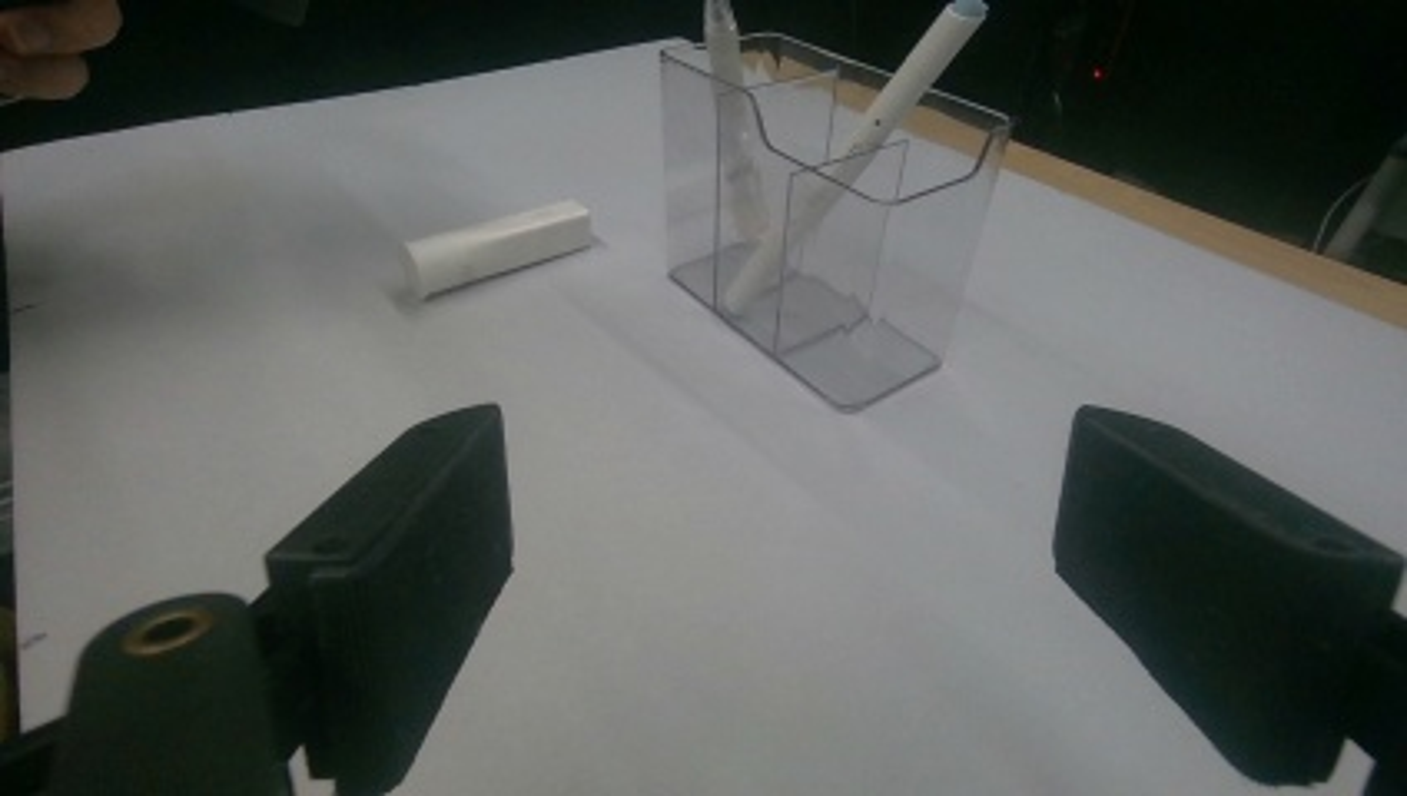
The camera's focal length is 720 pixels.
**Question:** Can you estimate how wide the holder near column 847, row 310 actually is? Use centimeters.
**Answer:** Close to 13 cm.

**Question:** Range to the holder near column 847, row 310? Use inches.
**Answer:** It's 10 in away.

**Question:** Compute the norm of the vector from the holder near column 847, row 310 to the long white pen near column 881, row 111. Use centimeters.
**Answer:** About 8 cm, straight-line.

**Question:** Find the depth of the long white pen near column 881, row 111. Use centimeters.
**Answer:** Approximately 26 cm.

